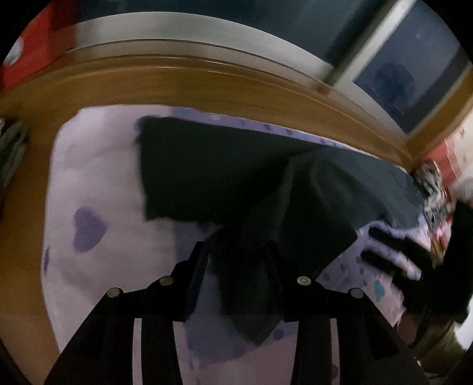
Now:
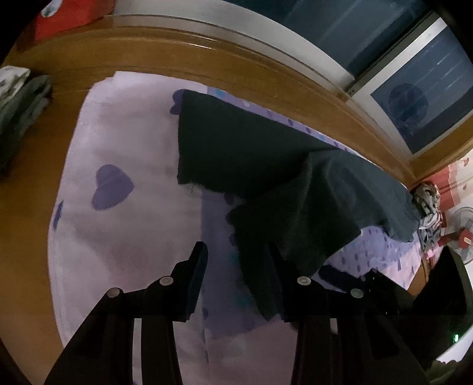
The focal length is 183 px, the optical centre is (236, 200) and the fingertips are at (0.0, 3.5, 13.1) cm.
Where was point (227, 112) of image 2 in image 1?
[194, 131]
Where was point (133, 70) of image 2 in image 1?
[95, 104]
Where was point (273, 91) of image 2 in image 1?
[245, 97]
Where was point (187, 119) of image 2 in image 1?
[150, 148]
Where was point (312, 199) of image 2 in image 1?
[298, 208]
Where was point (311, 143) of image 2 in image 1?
[292, 146]
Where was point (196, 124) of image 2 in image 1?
[159, 152]
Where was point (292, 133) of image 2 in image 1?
[270, 139]
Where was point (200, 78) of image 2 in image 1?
[164, 100]
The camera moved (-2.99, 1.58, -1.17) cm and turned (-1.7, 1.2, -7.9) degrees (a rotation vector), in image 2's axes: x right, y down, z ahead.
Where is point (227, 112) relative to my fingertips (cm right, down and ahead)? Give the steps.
Same point in image 1: (194, 131)
Lens distortion: too large to triangulate
Depth by eye ≈ 19.4 cm
Right of the camera ≈ -1.0 cm
Down from the camera ≈ -10.1 cm
Offset = (right, down, depth) − fingertips = (-1.0, -10.1, 19.4) − (0.0, 3.5, 13.1) = (-1.0, -13.6, 6.3) cm
Between the fingers? no
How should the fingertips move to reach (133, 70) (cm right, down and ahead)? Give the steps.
Same point in image 1: (95, 104)
Lens distortion: too large to triangulate
Depth by eye ≈ 15.2 cm
Right of the camera ≈ -12.5 cm
Down from the camera ≈ -15.8 cm
Offset = (right, down, depth) − fingertips = (-12.5, -15.8, 15.2) − (0.0, 3.5, 13.1) = (-12.5, -19.3, 2.1) cm
Between the fingers? no
